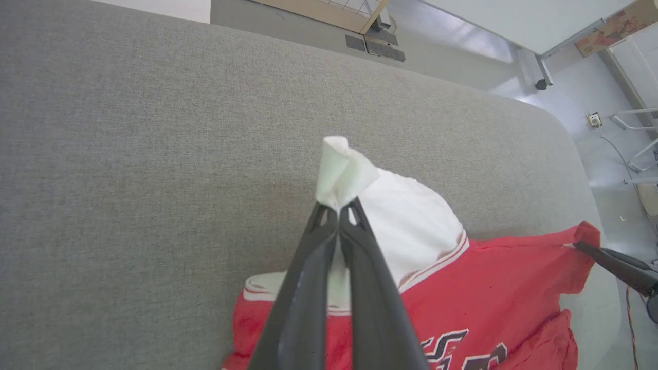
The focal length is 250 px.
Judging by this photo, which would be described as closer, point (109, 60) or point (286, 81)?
point (109, 60)

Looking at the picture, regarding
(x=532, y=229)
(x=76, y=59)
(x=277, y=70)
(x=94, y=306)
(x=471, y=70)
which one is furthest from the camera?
(x=471, y=70)

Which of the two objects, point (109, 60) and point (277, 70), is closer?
point (109, 60)

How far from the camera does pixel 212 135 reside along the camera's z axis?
19.4 centimetres

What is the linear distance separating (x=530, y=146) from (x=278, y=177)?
0.446m

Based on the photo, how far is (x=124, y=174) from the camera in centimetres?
16.3

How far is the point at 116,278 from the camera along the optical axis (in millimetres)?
147

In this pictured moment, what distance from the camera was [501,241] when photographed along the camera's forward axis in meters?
0.287

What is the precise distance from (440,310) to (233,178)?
0.229 meters

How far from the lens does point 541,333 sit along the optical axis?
0.968ft

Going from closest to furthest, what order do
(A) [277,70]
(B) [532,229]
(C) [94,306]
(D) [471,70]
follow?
(C) [94,306]
(A) [277,70]
(B) [532,229]
(D) [471,70]

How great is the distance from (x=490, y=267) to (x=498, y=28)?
124.1cm

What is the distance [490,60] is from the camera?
1227mm

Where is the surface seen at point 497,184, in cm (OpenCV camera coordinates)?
(23.2, 1.1, 33.8)

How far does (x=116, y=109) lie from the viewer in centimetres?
17.1

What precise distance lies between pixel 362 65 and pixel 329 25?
60.3cm

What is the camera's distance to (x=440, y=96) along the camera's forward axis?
1.138ft

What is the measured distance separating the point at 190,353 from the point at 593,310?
1.986ft

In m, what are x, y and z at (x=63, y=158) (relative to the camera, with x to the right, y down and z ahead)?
(-0.167, -0.011, 0.151)

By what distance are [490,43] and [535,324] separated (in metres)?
1.442

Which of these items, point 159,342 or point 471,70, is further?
point 471,70

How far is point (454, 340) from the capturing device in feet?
0.785

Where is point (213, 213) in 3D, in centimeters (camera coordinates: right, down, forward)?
(-8.1, 2.6, 17.9)
